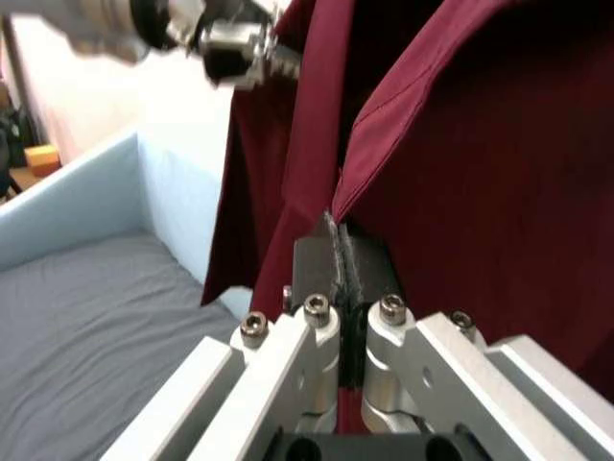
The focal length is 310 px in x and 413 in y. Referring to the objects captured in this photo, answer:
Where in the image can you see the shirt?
(480, 173)

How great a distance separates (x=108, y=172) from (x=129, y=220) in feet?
0.556

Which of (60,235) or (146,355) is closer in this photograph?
(146,355)

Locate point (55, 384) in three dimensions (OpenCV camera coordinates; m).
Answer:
(-0.581, 0.267, 0.729)

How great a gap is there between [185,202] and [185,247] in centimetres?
13.1

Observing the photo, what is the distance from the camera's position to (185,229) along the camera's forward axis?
113.3 cm

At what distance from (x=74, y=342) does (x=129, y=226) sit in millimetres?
530

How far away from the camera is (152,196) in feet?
4.122

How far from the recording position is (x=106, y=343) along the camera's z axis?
0.837m

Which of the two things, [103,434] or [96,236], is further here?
[96,236]

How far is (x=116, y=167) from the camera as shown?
3.904ft

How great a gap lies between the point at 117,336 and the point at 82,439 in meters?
0.246

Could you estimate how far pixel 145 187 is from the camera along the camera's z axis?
49.73 inches

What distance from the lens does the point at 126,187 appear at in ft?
4.048

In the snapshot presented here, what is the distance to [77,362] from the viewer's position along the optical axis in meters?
0.782

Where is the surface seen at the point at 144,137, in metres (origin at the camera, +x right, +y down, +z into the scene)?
(-0.606, -0.269, 1.191)

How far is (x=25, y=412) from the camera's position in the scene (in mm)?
677
